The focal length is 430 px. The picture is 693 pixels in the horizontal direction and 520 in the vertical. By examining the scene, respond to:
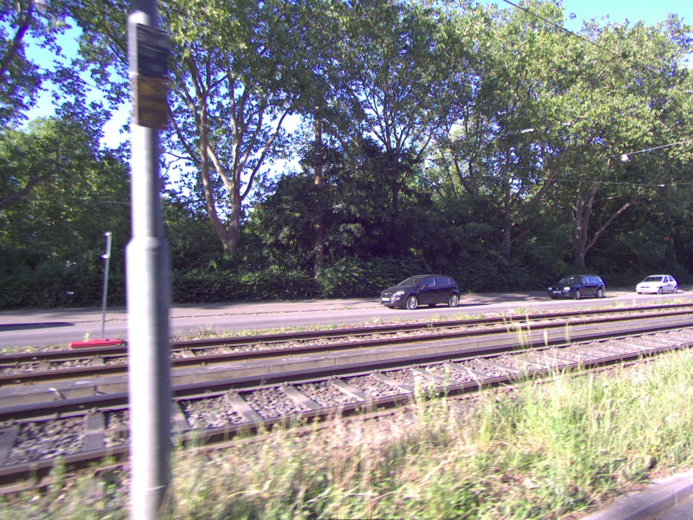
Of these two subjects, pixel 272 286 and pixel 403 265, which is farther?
pixel 403 265

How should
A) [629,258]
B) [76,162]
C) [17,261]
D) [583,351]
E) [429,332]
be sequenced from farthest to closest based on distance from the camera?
1. [629,258]
2. [76,162]
3. [17,261]
4. [429,332]
5. [583,351]

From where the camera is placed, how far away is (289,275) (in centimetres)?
2160

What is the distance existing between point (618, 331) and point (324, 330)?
21.1ft

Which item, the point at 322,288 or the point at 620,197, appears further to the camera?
the point at 620,197

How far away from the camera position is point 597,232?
40877 millimetres

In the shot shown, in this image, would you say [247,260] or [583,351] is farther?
[247,260]

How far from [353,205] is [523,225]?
18051 millimetres

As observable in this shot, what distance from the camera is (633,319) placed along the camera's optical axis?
418 inches

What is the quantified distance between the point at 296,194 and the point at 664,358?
61.1 feet

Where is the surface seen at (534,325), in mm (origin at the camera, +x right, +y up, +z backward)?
(4568, -1536, -10207)

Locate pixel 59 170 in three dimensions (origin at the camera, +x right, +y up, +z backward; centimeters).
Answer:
(-1470, 443, -2245)

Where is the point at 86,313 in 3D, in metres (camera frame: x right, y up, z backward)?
(-9.06, -1.80, -15.19)

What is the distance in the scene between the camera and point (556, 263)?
32.9m

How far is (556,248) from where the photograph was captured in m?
35.6

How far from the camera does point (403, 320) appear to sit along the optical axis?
1106cm

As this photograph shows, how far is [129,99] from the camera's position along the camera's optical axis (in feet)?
5.70

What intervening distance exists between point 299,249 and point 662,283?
28.5 meters

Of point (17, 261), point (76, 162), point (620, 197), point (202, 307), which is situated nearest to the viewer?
point (202, 307)

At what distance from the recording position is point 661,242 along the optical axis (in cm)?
4373

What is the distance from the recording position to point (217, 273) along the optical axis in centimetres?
2050

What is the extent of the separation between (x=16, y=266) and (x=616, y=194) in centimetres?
4710

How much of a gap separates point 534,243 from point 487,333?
25.4m
